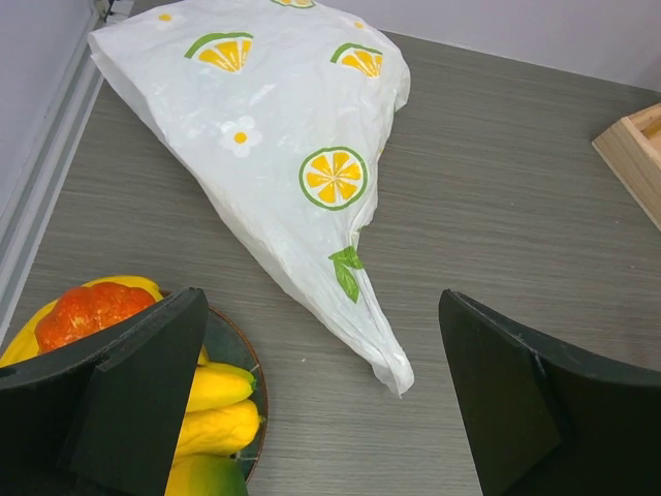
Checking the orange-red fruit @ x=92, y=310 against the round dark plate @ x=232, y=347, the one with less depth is the orange-red fruit.
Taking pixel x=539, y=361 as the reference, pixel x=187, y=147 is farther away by 281 millimeters.
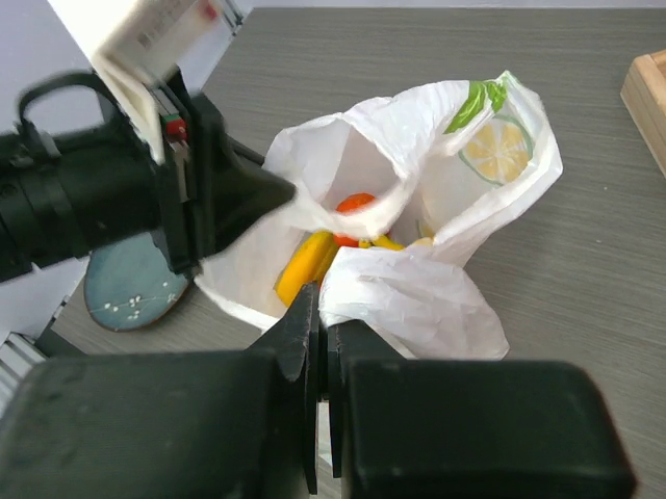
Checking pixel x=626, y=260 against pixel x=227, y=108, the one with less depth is pixel x=626, y=260.
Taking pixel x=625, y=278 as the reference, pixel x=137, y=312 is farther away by 179 millimeters.
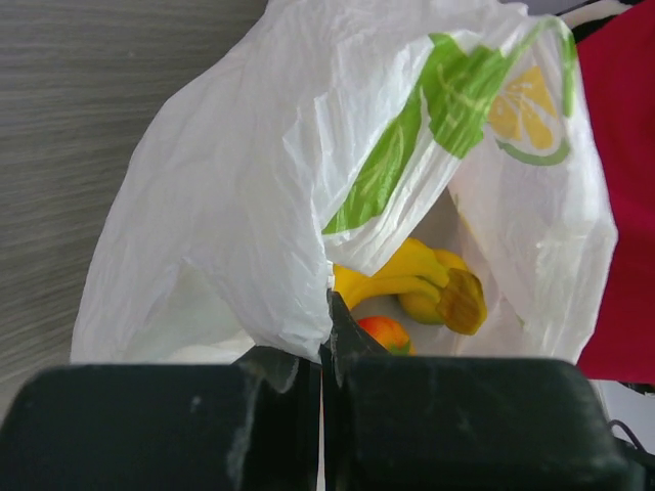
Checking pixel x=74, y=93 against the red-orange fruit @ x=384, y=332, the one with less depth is pixel x=74, y=93.
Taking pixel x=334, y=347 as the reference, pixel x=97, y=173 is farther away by 161 millimeters.
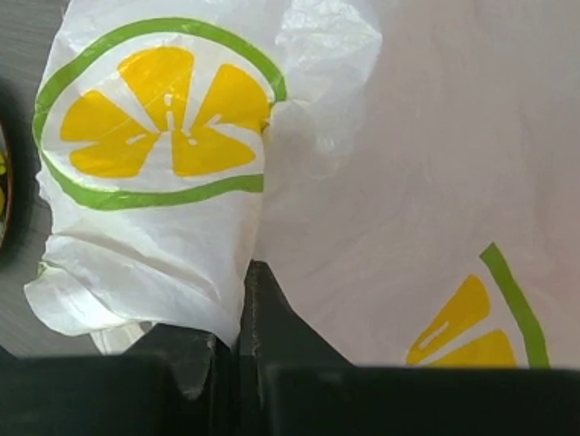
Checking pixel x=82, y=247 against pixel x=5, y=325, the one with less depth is pixel x=82, y=247.
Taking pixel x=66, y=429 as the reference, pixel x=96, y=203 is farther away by 81 millimeters.
